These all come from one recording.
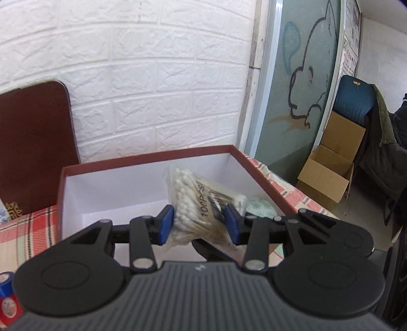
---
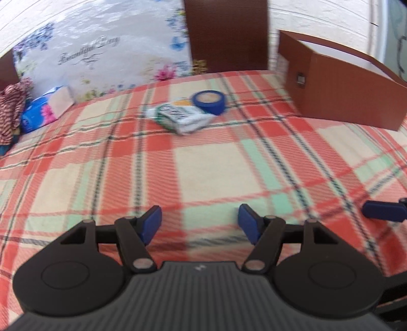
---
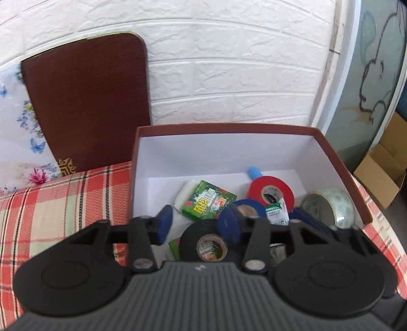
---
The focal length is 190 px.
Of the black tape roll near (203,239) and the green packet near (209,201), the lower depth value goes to the black tape roll.
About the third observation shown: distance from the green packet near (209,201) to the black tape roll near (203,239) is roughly 0.065 m
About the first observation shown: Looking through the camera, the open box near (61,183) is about 0.201 m away.
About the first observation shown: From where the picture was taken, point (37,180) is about 0.265 m away.
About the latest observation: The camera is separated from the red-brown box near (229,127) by 0.255 m.
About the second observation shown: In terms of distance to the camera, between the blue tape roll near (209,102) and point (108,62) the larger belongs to point (108,62).
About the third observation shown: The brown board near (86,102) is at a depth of 0.259 m.
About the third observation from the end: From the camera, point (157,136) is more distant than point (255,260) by 0.379 m.
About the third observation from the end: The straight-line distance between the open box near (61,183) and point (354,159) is 1.650 m.
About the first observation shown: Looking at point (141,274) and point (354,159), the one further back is point (354,159).
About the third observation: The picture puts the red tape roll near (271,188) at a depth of 0.268 m.
